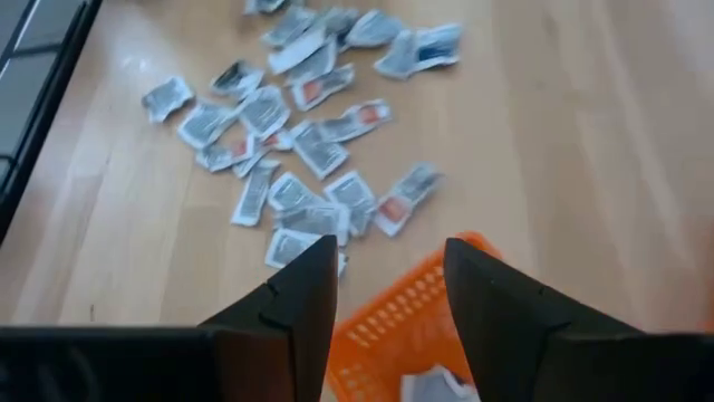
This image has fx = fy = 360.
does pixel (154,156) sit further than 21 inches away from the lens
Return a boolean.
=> false
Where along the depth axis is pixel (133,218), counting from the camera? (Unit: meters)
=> Depth: 0.320 meters.
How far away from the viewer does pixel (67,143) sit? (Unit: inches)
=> It's roughly 14.8 inches from the lens.
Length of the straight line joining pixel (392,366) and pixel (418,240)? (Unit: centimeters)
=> approx 8.6 centimeters
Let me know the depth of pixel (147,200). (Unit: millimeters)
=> I'd estimate 325 millimeters.
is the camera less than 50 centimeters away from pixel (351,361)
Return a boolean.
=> true
